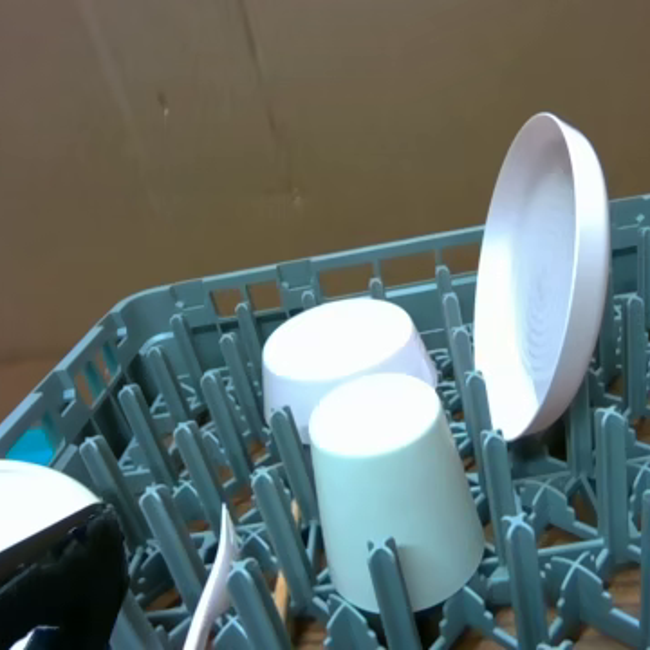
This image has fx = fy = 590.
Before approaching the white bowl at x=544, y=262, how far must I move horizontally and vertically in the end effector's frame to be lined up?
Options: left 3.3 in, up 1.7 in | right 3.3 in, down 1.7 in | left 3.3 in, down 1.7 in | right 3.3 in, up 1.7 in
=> right 3.3 in, down 1.7 in
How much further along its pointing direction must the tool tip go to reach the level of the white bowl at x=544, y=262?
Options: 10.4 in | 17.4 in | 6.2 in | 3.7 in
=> 10.4 in
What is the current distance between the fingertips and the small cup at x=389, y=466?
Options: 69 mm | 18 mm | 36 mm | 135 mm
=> 135 mm
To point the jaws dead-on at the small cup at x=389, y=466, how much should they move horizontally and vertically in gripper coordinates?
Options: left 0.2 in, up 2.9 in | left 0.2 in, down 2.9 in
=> left 0.2 in, down 2.9 in
